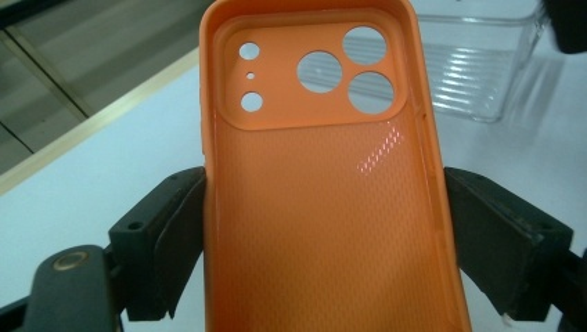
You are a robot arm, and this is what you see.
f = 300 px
- The orange case at <326, 201> is less than 20 cm from camera, true?
- Yes
- How far into the scene is the spot at <231, 237>, counting from the camera? Tell me briefly.
- Roughly 8.9 cm from the viewpoint.
- How much more remote from the camera is the spot at <90, 31> than the spot at <536, 140>? Tell me briefly.
- by 100.8 cm
